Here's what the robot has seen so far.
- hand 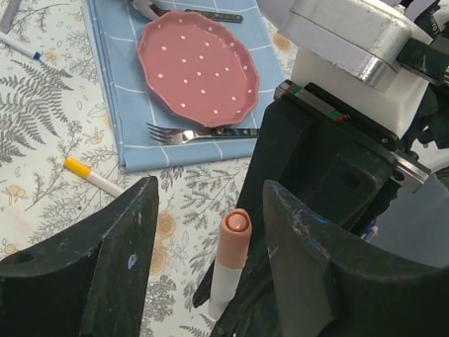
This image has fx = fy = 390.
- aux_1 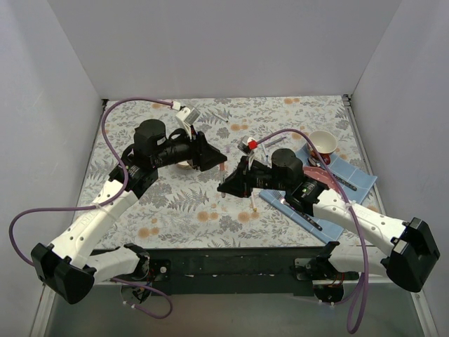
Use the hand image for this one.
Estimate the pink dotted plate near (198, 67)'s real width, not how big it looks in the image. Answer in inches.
7.6 inches

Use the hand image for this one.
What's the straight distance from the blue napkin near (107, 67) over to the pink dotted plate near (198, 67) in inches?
5.5 inches

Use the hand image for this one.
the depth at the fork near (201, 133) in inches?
21.2 inches

